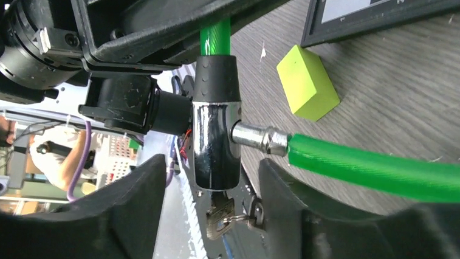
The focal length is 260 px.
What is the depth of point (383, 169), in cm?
7.7
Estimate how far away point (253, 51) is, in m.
0.30
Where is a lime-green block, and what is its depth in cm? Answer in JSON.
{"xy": [312, 96], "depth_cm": 17.0}
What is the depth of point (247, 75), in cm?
30.1
